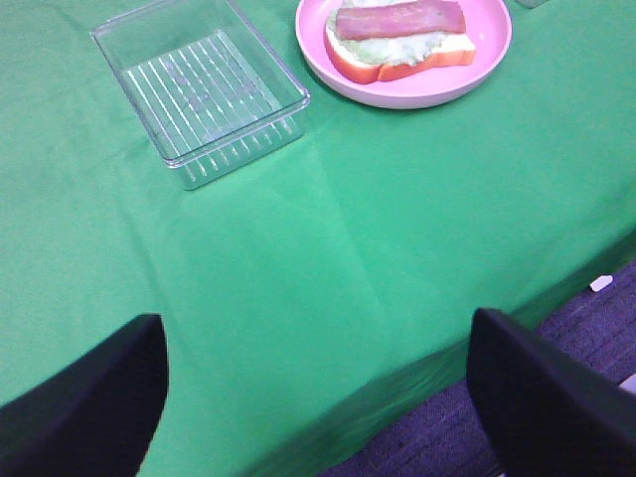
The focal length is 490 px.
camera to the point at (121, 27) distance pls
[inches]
Approx. 18.7 in

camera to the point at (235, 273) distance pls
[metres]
Approx. 0.386 m

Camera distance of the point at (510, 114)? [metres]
Approx. 0.463 m

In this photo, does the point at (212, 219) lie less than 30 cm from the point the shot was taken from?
Nope

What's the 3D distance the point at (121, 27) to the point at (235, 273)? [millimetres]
Approx. 272 mm

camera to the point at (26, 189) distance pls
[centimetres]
Approx. 43.3 cm

